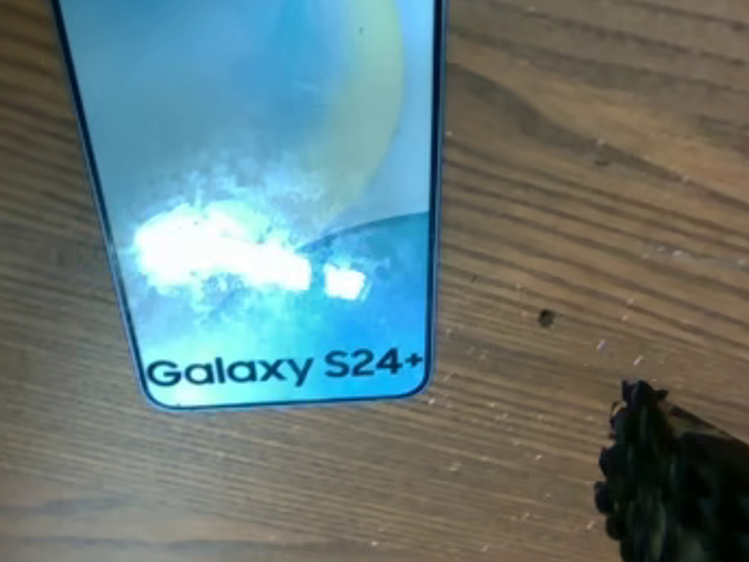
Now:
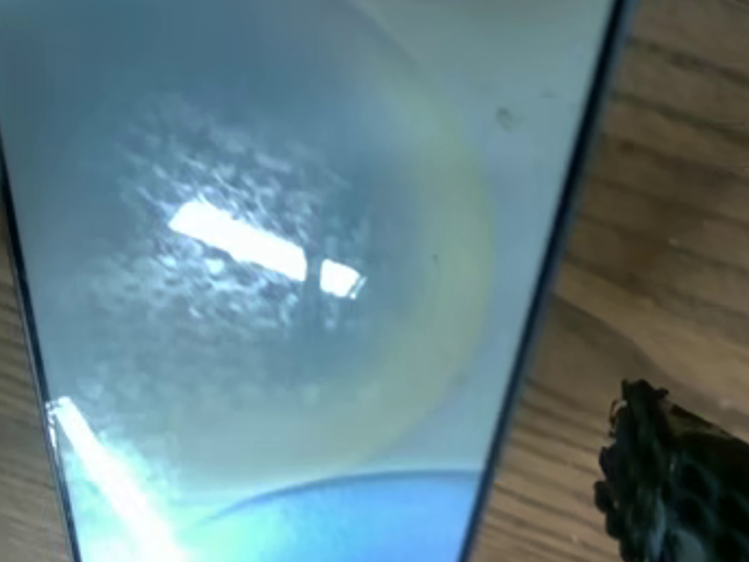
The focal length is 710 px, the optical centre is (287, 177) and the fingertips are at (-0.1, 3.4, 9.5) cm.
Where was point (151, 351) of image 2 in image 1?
[176, 143]
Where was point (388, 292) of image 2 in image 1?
[335, 66]
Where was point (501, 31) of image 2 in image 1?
out of view
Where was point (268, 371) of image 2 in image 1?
[259, 145]
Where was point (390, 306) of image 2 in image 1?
[339, 76]
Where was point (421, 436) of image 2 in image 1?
[379, 189]
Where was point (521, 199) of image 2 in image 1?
out of view
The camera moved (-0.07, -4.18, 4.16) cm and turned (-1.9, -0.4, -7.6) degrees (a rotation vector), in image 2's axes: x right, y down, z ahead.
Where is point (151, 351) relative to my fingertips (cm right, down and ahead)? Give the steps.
In image 1: (176, 143)
Lens distortion: small
With the camera's turn undone = (176, 143) rotated by (1.9, 0.4, 7.6) degrees = (188, 105)
Parallax in y = 105 - 351 = -246 px
Pixels from centre = 105 - 177 = -72 px
Depth = (focal length * move down - pixels from centre * move ahead) / parallax = (710 * (-4.18) - (-72) * 4.16) / (-246) = (-2967.8 - (-299.52)) / (-246) = -2668.28 / (-246) = 10.8 cm
Right of the camera = (x - centre x) * depth / focal length = (151 - 287) * 10.8 / 710 = -2.1 cm
Down from the camera = (y - centre y) * depth / focal length = (351 - 177) * 10.8 / 710 = 2.6 cm
From the fingertips = (right, down, depth) - fingertips = (-2.1, 2.6, 10.8) - (-0.1, 3.4, 9.5) = (-2.0, -0.8, 1.3) cm
Between the fingers? no
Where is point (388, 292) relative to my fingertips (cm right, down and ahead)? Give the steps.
In image 1: (335, 66)
Lens distortion: small
With the camera's turn undone = (335, 66) rotated by (1.9, 0.4, 7.6) degrees = (356, 49)
Parallax in y = 49 - 292 = -243 px
Pixels from centre = 49 - 177 = -128 px
Depth = (focal length * move down - pixels from centre * move ahead) / parallax = (710 * (-4.18) - (-128) * 4.16) / (-243) = (-2967.8 - (-532.48)) / (-243) = -2435.32 / (-243) = 10.0 cm
Right of the camera = (x - centre x) * depth / focal length = (388 - 287) * 10.0 / 710 = 1.4 cm
Down from the camera = (y - centre y) * depth / focal length = (292 - 177) * 10.0 / 710 = 1.6 cm
From the fingertips = (right, down, depth) - fingertips = (1.4, 1.6, 10.0) - (-0.1, 3.4, 9.5) = (1.5, -1.8, 0.5) cm
Between the fingers? maybe
